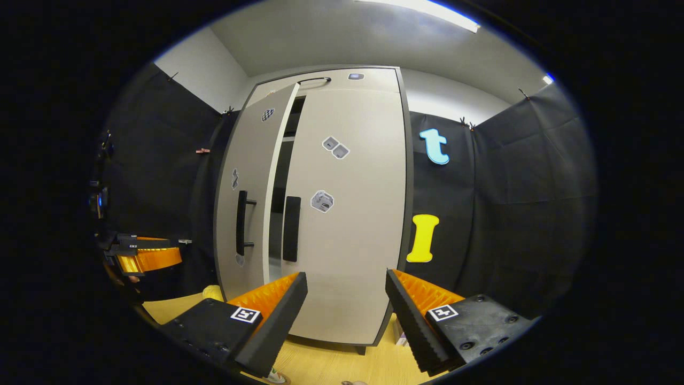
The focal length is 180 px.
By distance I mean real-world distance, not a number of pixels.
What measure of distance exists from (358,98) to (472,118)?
3.900ft

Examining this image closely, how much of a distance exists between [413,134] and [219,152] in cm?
141.4

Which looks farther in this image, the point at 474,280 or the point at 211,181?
the point at 211,181

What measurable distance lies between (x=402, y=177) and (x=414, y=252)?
754 mm

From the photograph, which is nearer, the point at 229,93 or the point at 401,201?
the point at 401,201

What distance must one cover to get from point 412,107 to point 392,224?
1.137 m

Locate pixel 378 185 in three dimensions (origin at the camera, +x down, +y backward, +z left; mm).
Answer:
(-26, -330, -71)

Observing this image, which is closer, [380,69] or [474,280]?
[380,69]

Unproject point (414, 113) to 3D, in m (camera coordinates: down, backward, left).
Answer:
(-0.646, -0.958, -0.488)

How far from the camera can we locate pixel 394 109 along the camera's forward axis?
0.346 meters

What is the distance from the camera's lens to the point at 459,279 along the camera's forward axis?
0.774 meters

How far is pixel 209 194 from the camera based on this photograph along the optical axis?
3.249 feet

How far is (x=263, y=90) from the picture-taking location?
457 millimetres

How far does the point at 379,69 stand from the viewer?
0.385 m

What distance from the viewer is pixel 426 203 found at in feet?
2.914

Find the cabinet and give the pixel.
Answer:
[321, 203]

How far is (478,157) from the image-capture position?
31.62 inches

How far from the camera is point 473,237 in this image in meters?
0.779
